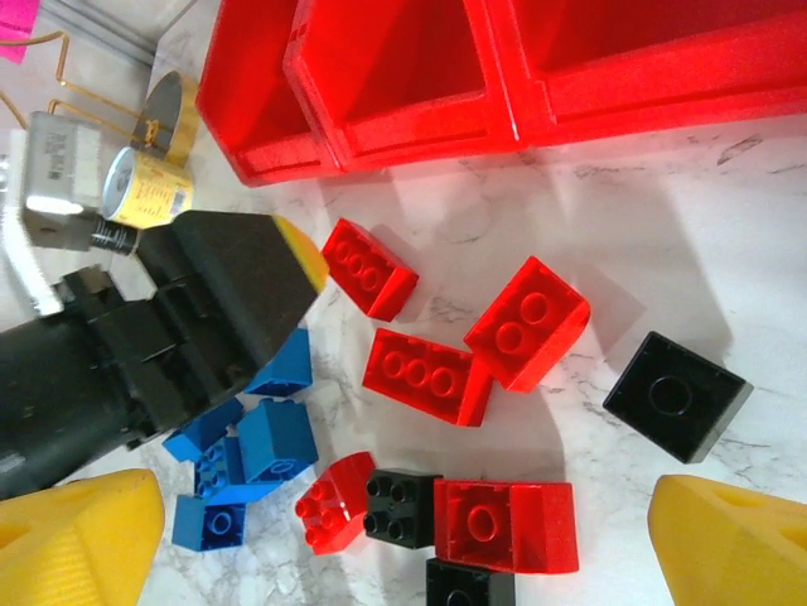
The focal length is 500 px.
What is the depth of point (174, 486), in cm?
40.9
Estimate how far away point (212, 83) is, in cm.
34.2
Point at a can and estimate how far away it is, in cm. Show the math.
Pixel: (146, 190)
Edges: (136, 227), (159, 159)
Span in the image = √((159 − 136)² + (227 − 159)²) = 72 px
Actual span ≈ 7.1 cm
Distance = focal length × actual span ÷ span in the image = 500 × 7.1 ÷ 72 = 49.3 cm
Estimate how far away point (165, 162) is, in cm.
50.5
